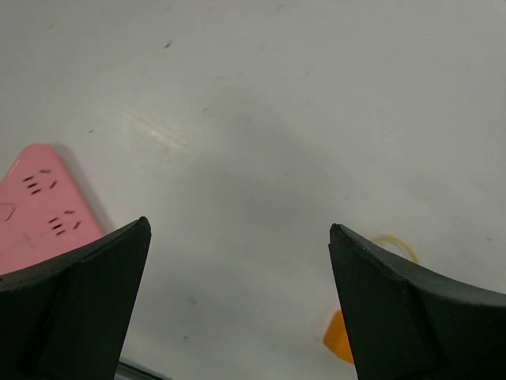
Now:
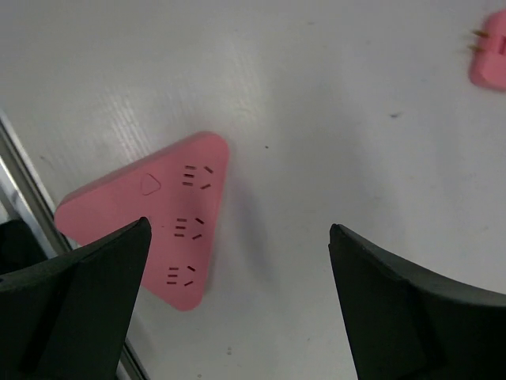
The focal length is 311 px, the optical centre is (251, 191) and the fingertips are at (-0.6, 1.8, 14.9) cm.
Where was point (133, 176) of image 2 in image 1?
out of view
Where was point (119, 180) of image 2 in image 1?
out of view
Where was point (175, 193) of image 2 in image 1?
[32, 204]
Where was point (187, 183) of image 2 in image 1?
[36, 191]
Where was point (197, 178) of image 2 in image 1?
[41, 183]
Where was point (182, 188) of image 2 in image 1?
[34, 197]
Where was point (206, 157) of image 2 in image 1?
[36, 164]
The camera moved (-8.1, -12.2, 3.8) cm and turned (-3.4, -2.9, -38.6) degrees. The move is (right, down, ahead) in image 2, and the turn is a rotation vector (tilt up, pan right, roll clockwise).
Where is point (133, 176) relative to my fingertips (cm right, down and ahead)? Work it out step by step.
In image 1: out of view, so can't triangulate
Estimated depth ≈ 22.2 cm
Right of the camera = (x - centre x) × depth / focal length = (133 - 251) × 22.2 / 311 = -8.4 cm
Down from the camera = (y - centre y) × depth / focal length = (176 - 191) × 22.2 / 311 = -1.1 cm
Offset = (right, down, depth) - fingertips = (-8.4, -1.1, 22.2) - (-0.6, 1.8, 14.9) = (-7.8, -2.9, 7.3) cm
Is that point where the fingertips would close? no
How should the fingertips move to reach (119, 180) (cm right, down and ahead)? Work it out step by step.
In image 1: out of view, so can't triangulate
Estimated depth ≈ 22.0 cm
Right of the camera = (x - centre x) × depth / focal length = (119 - 251) × 22.0 / 311 = -9.3 cm
Down from the camera = (y - centre y) × depth / focal length = (180 - 191) × 22.0 / 311 = -0.8 cm
Offset = (right, down, depth) - fingertips = (-9.3, -0.8, 22.0) - (-0.6, 1.8, 14.9) = (-8.7, -2.6, 7.1) cm
Is that point where the fingertips would close? no
